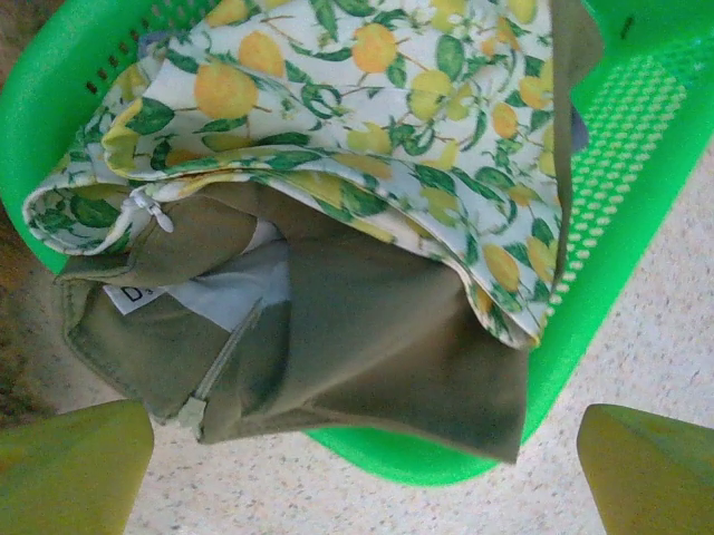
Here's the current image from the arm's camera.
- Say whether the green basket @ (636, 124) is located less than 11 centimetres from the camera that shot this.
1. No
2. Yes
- 1
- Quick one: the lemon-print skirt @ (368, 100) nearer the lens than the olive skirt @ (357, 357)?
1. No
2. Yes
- 1
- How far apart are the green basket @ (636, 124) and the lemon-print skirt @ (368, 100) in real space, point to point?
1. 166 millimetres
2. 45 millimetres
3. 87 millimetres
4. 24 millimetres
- 1
